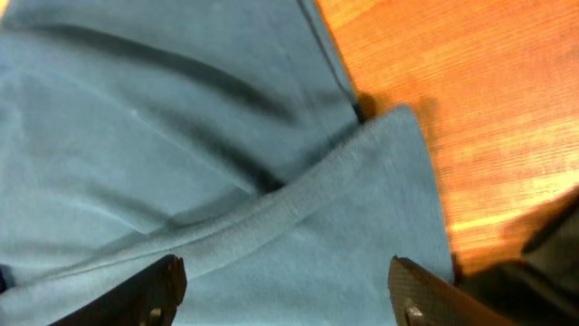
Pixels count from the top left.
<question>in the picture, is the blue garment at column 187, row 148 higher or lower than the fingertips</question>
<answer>higher</answer>
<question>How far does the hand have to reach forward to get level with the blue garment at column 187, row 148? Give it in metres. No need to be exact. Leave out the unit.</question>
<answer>0.12</answer>
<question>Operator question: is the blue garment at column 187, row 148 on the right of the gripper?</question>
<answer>no</answer>
